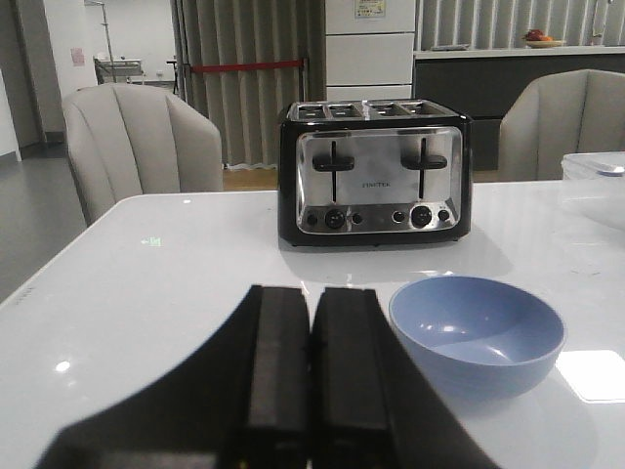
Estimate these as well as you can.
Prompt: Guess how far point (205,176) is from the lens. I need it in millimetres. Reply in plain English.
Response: In camera coordinates, point (205,176) has a depth of 1602 mm.

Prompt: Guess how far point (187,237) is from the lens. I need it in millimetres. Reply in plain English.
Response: In camera coordinates, point (187,237) has a depth of 711 mm.

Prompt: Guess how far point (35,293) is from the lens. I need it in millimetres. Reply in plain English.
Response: In camera coordinates, point (35,293) has a depth of 559 mm.

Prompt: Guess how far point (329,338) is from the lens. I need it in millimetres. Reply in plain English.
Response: In camera coordinates, point (329,338) has a depth of 93 mm.

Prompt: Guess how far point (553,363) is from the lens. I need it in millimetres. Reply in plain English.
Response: In camera coordinates, point (553,363) has a depth of 342 mm.

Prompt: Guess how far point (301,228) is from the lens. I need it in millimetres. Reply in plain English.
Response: In camera coordinates, point (301,228) has a depth of 634 mm.

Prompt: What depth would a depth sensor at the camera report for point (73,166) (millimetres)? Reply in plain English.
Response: The image puts point (73,166) at a depth of 1347 mm.

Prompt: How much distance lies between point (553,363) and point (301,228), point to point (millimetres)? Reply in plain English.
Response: The estimated distance from point (301,228) to point (553,363) is 357 mm.

